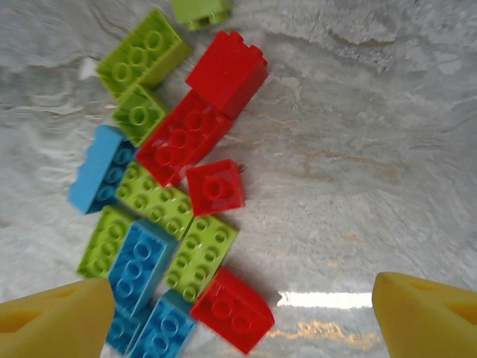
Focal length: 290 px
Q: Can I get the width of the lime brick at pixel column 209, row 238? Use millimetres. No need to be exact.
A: Approximately 31 mm.
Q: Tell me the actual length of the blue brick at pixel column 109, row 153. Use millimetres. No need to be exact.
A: Approximately 64 mm.
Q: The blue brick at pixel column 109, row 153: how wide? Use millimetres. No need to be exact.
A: Approximately 29 mm.
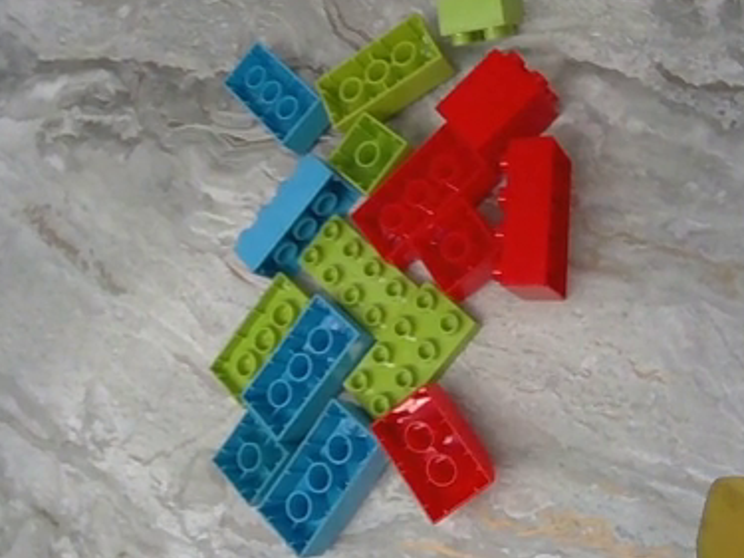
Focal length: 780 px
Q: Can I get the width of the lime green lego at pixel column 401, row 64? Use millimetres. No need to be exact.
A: Approximately 37 mm.
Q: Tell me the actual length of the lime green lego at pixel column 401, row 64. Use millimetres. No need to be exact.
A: Approximately 64 mm.
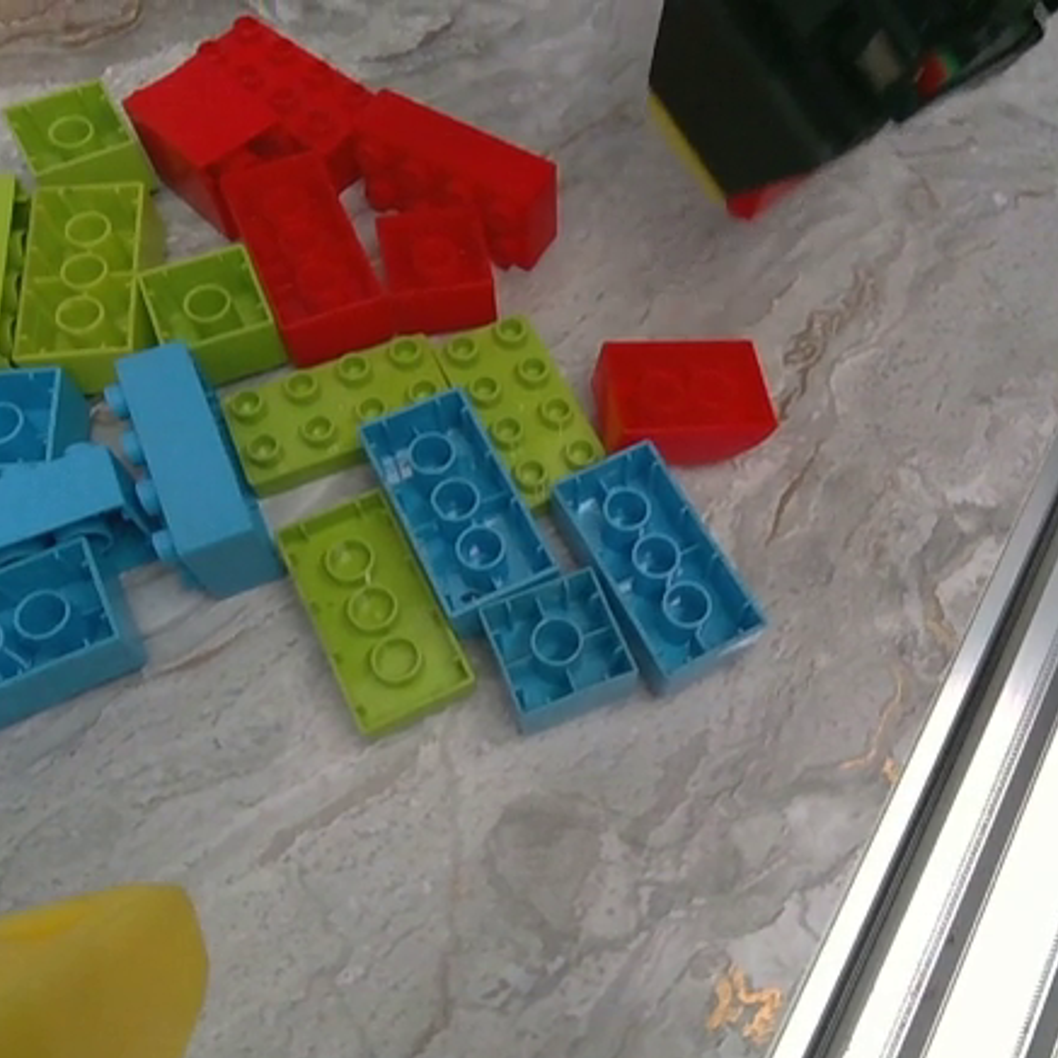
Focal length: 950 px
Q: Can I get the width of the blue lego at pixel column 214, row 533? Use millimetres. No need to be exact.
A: Approximately 25 mm.
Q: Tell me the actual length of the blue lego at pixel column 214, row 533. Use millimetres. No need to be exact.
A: Approximately 69 mm.
